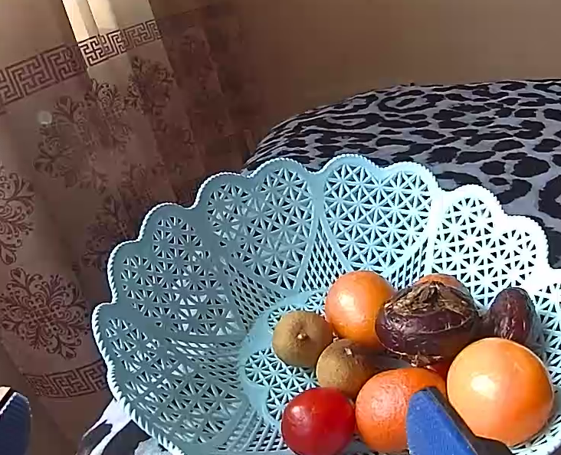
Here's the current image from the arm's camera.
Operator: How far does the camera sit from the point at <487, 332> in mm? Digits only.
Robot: 182
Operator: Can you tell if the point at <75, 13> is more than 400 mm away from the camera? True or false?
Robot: true
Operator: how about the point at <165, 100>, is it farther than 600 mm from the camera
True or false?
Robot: true
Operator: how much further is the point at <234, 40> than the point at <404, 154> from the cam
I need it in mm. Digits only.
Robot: 1211
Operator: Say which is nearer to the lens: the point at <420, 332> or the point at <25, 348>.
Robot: point at <420, 332>
